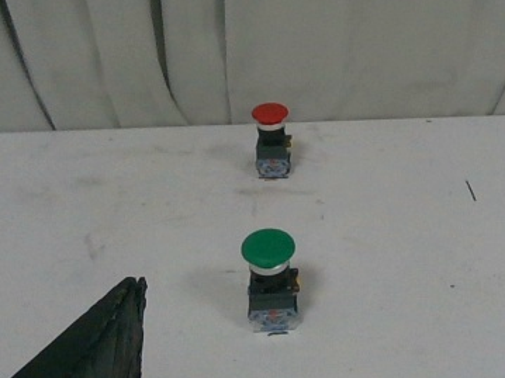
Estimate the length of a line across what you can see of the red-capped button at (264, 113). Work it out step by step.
Real size ≈ 3.6 cm
Opposite edges: (252, 113), (287, 113)
Size in pixels = 287 - 252 = 35 px
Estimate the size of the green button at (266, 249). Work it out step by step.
Real size ≈ 3.7 cm
Opposite edges: (241, 249), (294, 249)
Size in pixels = 294 - 241 = 53 px
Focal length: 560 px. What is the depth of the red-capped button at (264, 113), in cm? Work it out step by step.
Distance = focal length · real size / size in pixels = 560 · 3.6 / 35 = 57.6 cm
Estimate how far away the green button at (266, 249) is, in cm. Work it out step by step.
Distance = focal length · real size / size in pixels = 560 · 3.7 / 53 = 39.1 cm
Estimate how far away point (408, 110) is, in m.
0.70
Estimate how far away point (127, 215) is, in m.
0.56
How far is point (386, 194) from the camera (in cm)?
57.3
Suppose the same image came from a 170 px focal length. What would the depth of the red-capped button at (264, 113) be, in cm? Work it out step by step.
Distance = focal length · real size / size in pixels = 170 · 3.6 / 35 = 17.5 cm
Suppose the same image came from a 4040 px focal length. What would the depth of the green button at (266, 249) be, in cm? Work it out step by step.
Distance = focal length · real size / size in pixels = 4040 · 3.7 / 53 = 282.0 cm
